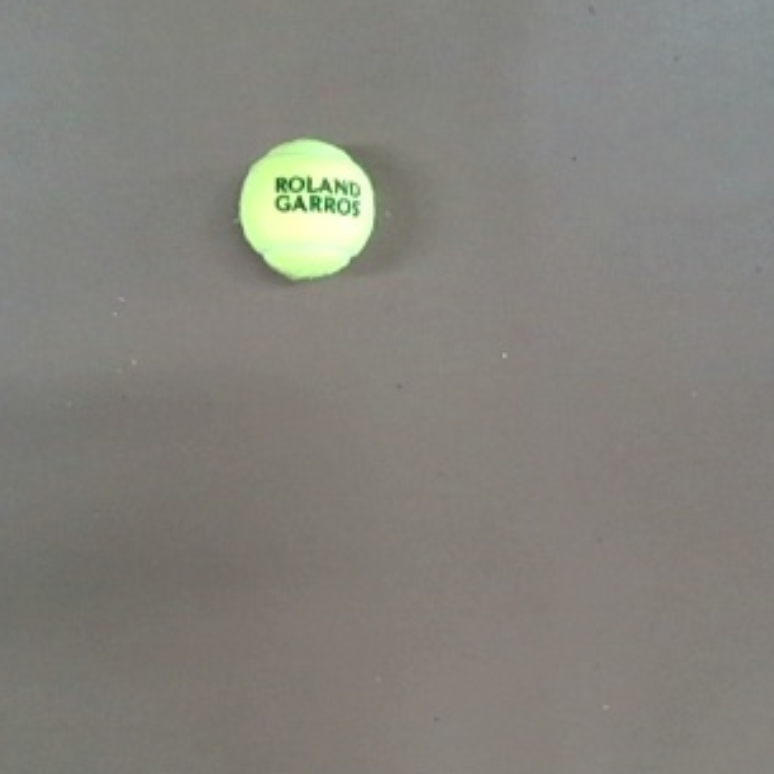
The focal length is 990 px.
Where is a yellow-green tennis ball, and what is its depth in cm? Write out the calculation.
Location: (308, 194)
Opposite edges: (258, 159), (353, 254)
Span in pixels = sqrt((353 - 258)^2 + (254 - 159)^2) = 134 px
Physical span ≈ 6.5 cm
Distance from the camera = focal length * physical span / span in pixels = 990 * 6.5 / 134 = 48.0 cm
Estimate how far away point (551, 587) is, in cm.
59.6
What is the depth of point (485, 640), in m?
0.608
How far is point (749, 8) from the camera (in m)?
0.496
